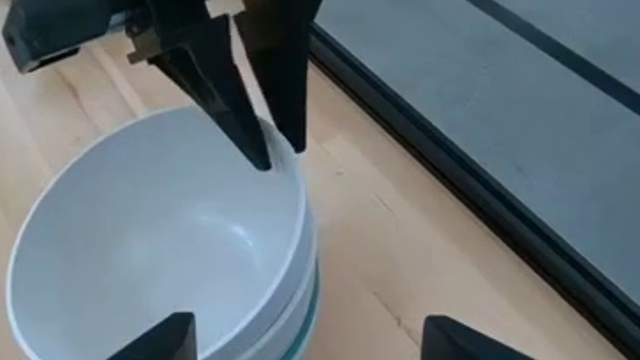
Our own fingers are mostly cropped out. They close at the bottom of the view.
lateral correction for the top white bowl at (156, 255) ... 2.6 in to the left.
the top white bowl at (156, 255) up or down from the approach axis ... Down.
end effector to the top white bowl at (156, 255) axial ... 8.5 in.
